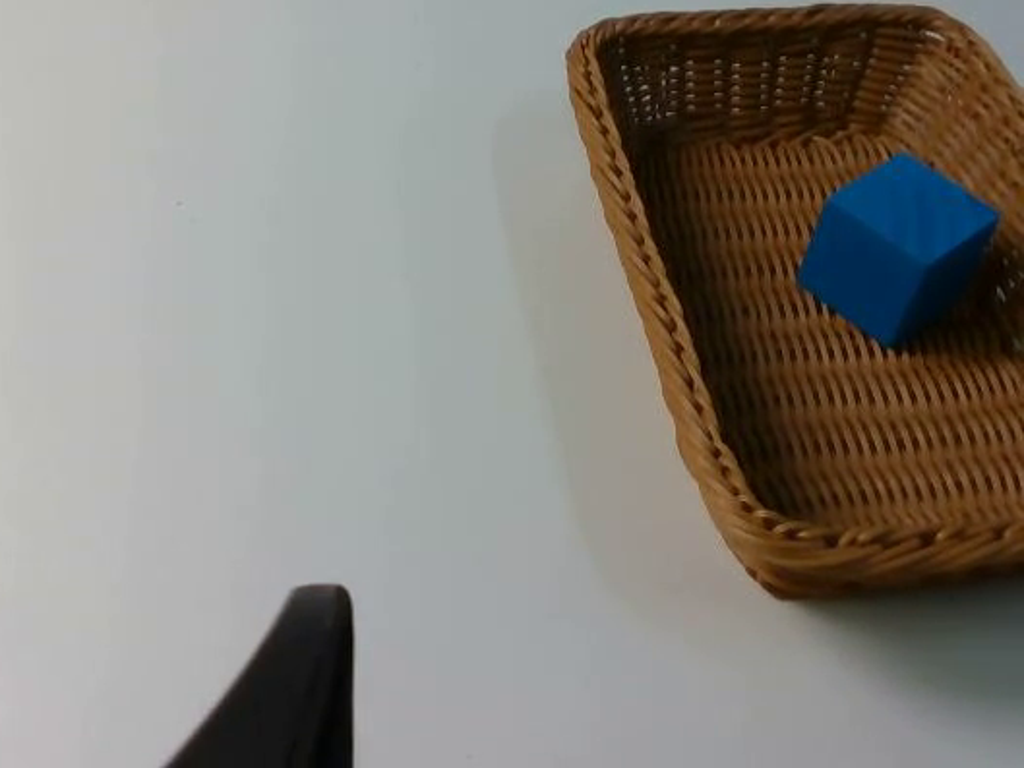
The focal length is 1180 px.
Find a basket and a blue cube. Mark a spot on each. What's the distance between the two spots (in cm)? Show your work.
Basket: pixel (637, 285), depth ~ 45.5 cm
Blue cube: pixel (899, 248), depth ~ 46.7 cm
Difference across the image ~ 10.4 cm
Depth difference = 46.7 - 45.5 = 1.2 cm
Distance = sqrt(difference across the image**2 + depth difference**2) = sqrt(10.4**2 + 1.2**2) = 10.5 cm
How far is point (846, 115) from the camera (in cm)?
59.0
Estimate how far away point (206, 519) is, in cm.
45.3
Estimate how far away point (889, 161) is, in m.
0.50
